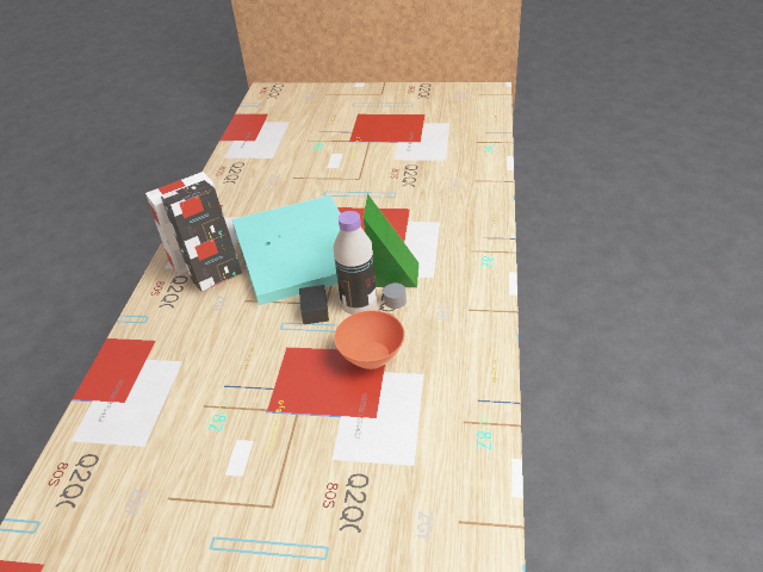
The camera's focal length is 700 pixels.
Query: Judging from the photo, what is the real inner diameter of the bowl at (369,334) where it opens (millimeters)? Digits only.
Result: 92
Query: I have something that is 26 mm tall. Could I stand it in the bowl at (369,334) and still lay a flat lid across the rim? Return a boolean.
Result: true
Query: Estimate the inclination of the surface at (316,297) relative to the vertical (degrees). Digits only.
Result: 90
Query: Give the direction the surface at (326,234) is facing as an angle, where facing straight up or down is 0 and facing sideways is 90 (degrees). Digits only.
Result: 0
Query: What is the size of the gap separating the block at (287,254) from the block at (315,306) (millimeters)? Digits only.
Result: 16
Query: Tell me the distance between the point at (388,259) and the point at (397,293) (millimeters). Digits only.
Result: 53
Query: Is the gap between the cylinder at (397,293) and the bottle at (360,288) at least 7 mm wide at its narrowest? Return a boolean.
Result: true
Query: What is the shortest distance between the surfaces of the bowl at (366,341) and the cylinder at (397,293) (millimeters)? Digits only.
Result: 55
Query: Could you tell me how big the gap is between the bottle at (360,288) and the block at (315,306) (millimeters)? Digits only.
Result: 20
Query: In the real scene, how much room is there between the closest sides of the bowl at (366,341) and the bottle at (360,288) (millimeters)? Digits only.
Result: 38
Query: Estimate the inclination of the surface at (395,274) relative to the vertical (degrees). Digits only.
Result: 0
